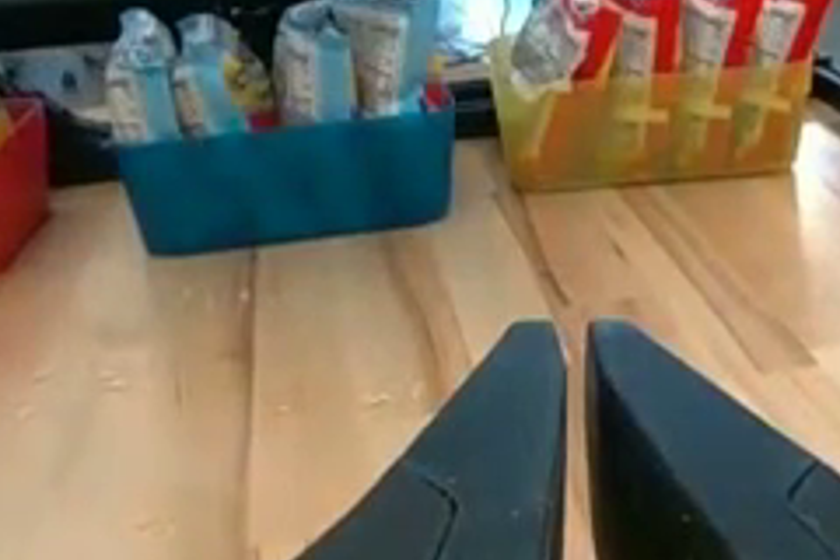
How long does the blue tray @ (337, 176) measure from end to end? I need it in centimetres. Approximately 16.8 centimetres.
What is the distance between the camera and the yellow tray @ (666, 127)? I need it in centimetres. Approximately 64.8 centimetres.
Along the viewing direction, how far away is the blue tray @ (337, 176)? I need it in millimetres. Approximately 609 millimetres.
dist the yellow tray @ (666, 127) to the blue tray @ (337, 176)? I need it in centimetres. Approximately 18.9 centimetres.
